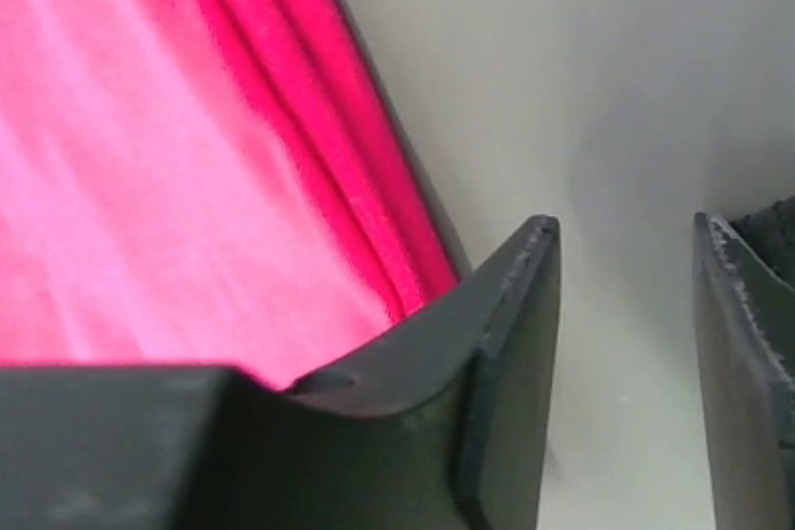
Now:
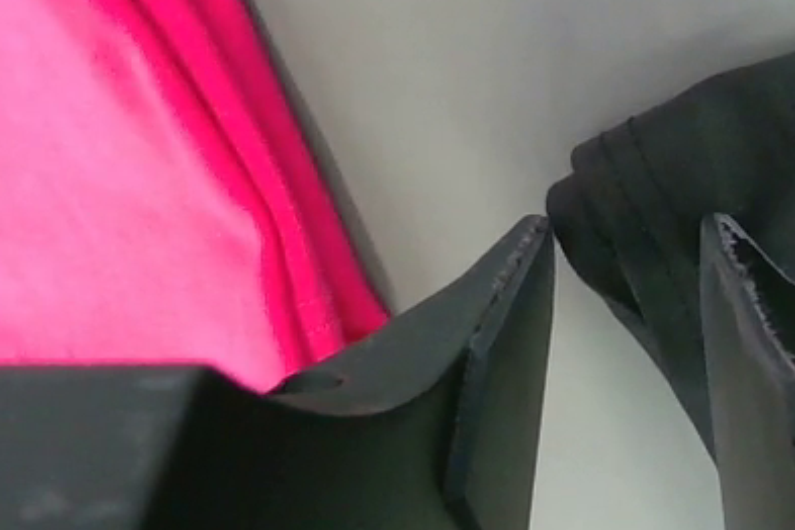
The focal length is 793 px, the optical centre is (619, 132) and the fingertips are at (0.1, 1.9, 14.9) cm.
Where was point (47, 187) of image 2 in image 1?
[208, 260]
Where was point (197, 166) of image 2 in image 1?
[332, 250]
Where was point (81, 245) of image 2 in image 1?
[236, 315]
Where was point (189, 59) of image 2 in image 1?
[325, 151]
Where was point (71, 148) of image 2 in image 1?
[227, 227]
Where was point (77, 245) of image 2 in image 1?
[232, 314]
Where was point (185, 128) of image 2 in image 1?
[321, 215]
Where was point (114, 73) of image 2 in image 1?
[260, 164]
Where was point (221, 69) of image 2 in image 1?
[354, 158]
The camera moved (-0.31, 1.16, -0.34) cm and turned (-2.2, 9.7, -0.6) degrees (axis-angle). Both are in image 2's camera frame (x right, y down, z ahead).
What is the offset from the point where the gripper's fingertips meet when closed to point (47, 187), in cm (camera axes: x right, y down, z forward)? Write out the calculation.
Same point in image 1: (208, 260)
Lens distortion: small
Without the rotation = (208, 260) rotated by (2.2, -9.7, 0.6) degrees = (21, 236)
Parallax in y = 236 - 187 = 49 px
Pixels from centre = 236 - 132 = 104 px
Depth = (focal length · move down - pixels from centre · move ahead) / parallax = (793 · 1.16 - 104 · (-0.34)) / 49 = (919.88 - (-35.36)) / 49 = 955.24 / 49 = 19.5 cm
Right of the camera ≈ -14.3 cm
Down from the camera ≈ 1.4 cm
Offset = (right, down, depth) - fingertips = (-14.3, 1.4, 19.5) - (0.1, 1.9, 14.9) = (-14.4, -0.5, 4.6) cm
Between the fingers? no
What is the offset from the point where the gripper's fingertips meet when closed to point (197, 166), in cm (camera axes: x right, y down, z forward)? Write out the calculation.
Same point in image 1: (332, 250)
Lens distortion: small
Without the rotation = (332, 250) rotated by (2.2, -9.7, 0.6) degrees = (169, 223)
Parallax in y = 223 - 166 = 57 px
Pixels from centre = 223 - 132 = 91 px
Depth = (focal length · move down - pixels from centre · move ahead) / parallax = (793 · 1.16 - 91 · (-0.34)) / 57 = (919.88 - (-30.94)) / 57 = 950.82 / 57 = 16.7 cm
Right of the camera = (x - centre x) · depth / focal length = (197 - 619) · 16.7 / 793 = -8.9 cm
Down from the camera = (y - centre y) · depth / focal length = (166 - 132) · 16.7 / 793 = 0.7 cm
Offset = (right, down, depth) - fingertips = (-8.9, 0.7, 16.7) - (0.1, 1.9, 14.9) = (-9.0, -1.2, 1.8) cm
Between the fingers? no
